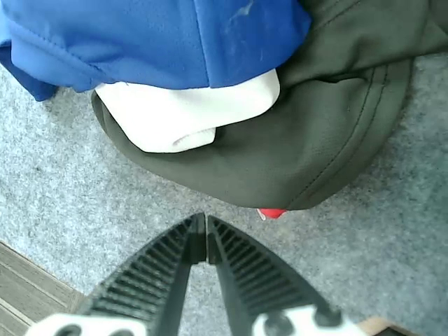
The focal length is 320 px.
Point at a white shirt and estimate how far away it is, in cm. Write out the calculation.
Position in the image: (183, 113)
Opposite edges: (114, 120), (269, 107)
Span in the image = sqrt((269 - 114)**2 + (120 - 107)**2) = 156 px
True span ~ 8.4 cm
Distance = focal length * true span / span in the image = 320 * 8.4 / 156 = 17.2 cm
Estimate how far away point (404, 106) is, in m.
0.176
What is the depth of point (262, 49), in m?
0.133
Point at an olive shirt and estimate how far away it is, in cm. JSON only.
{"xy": [308, 140], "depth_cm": 15.8}
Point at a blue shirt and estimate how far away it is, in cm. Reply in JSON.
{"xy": [176, 34], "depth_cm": 12.2}
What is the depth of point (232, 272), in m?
0.100
